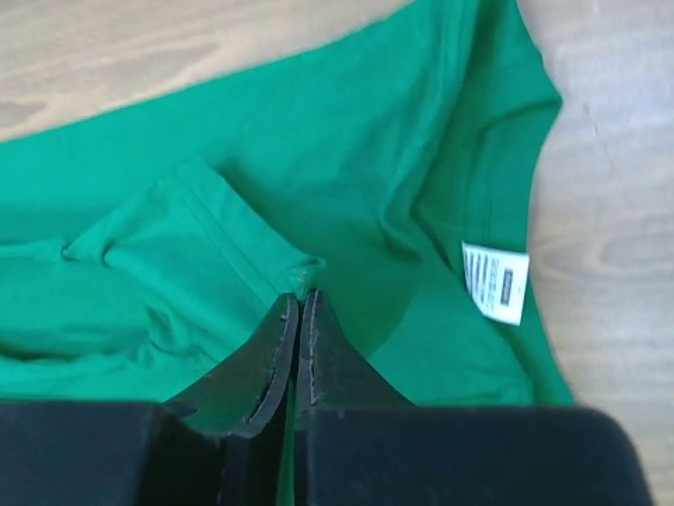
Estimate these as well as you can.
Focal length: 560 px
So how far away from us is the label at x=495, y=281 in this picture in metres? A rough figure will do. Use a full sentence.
The label at x=495, y=281 appears at a camera distance of 0.25 m.
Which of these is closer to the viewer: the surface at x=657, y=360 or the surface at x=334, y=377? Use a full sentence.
The nearer to the camera, of the surface at x=657, y=360 and the surface at x=334, y=377, is the surface at x=334, y=377.
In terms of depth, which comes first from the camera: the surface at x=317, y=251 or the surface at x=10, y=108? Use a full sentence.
Between the surface at x=317, y=251 and the surface at x=10, y=108, the lens is nearest to the surface at x=317, y=251.
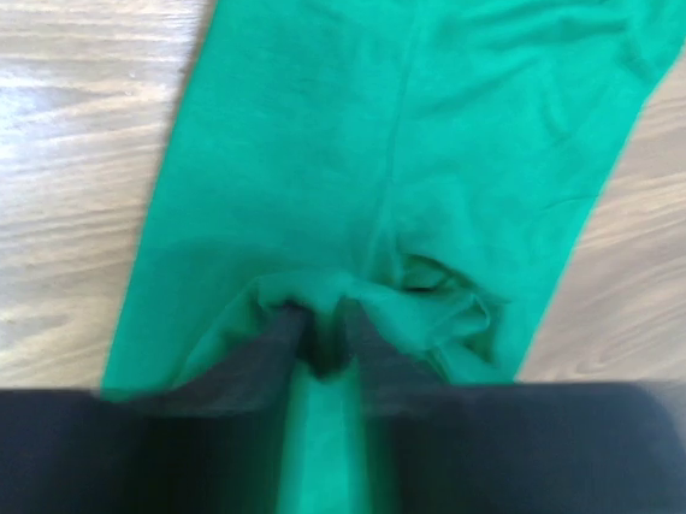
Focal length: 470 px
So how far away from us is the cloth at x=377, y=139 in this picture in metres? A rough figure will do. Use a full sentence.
The cloth at x=377, y=139 appears at a camera distance of 0.21 m.
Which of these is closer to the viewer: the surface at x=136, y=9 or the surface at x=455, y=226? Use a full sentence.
The nearer to the camera, of the surface at x=136, y=9 and the surface at x=455, y=226, is the surface at x=136, y=9.
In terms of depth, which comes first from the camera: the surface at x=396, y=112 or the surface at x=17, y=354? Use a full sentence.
Between the surface at x=396, y=112 and the surface at x=17, y=354, the lens is nearest to the surface at x=17, y=354.
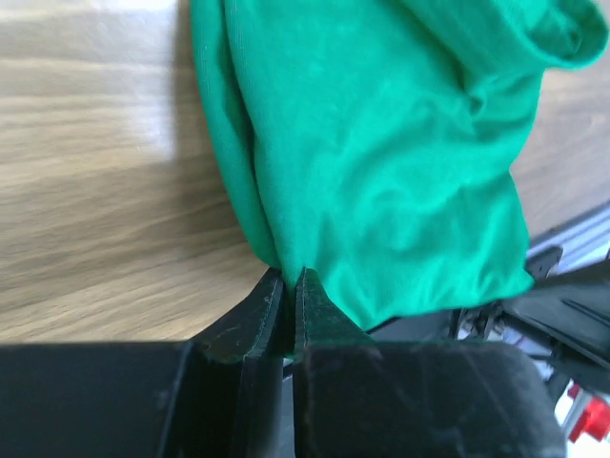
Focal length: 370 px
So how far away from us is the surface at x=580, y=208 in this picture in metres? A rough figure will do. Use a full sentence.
The surface at x=580, y=208 appears at a camera distance of 0.45 m.
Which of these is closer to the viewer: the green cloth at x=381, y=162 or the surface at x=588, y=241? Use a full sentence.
The nearer to the camera, of the green cloth at x=381, y=162 and the surface at x=588, y=241, is the green cloth at x=381, y=162.
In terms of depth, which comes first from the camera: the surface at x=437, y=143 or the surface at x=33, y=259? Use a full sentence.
Between the surface at x=437, y=143 and the surface at x=33, y=259, the lens is nearest to the surface at x=33, y=259.
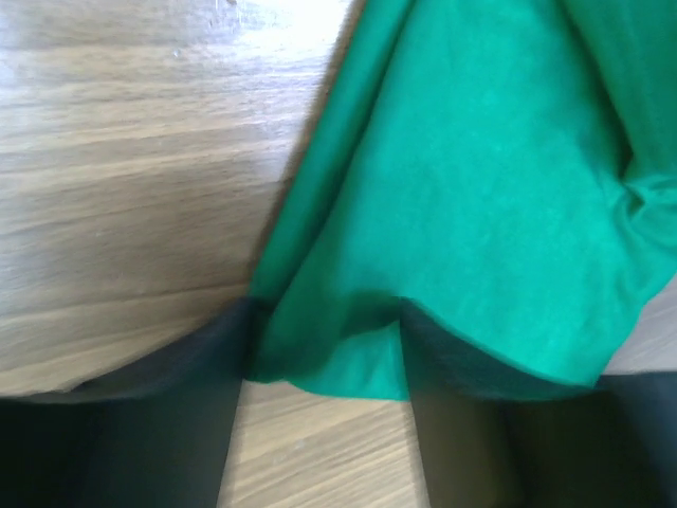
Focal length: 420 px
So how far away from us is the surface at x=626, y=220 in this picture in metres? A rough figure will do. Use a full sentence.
The surface at x=626, y=220 appears at a camera distance of 0.19 m.
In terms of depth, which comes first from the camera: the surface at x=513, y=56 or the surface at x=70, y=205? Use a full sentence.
Between the surface at x=513, y=56 and the surface at x=70, y=205, the lens is nearest to the surface at x=70, y=205.
